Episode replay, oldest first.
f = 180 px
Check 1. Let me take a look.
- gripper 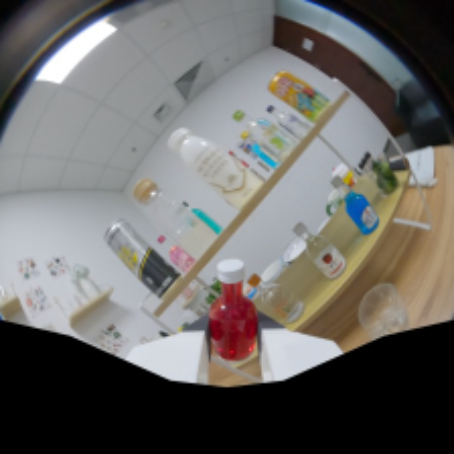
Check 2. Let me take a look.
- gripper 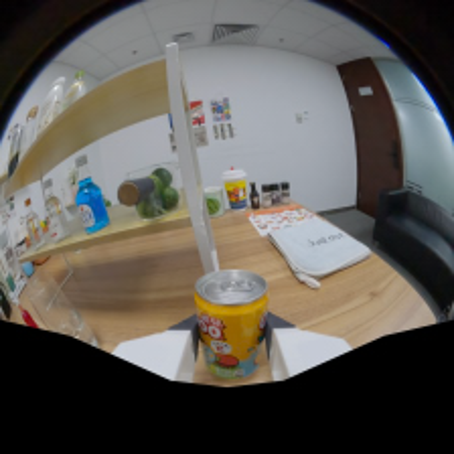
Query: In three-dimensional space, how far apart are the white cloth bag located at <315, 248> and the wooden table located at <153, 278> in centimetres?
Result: 34.0 centimeters.
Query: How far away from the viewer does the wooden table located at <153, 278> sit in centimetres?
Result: 34.1 centimeters.
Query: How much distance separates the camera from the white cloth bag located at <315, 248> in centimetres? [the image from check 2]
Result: 32.5 centimeters.
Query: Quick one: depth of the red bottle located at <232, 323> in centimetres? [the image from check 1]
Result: 9.6 centimeters.
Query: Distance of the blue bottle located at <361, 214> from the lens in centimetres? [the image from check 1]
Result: 19.5 centimeters.
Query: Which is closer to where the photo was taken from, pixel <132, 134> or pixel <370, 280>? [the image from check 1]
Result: Pixel <370, 280>.
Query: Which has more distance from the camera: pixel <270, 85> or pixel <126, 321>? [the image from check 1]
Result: Pixel <126, 321>.
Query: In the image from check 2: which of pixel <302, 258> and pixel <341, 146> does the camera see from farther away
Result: Pixel <341, 146>.
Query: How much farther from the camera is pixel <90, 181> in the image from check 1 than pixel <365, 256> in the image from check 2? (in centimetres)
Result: 122.4 centimeters.
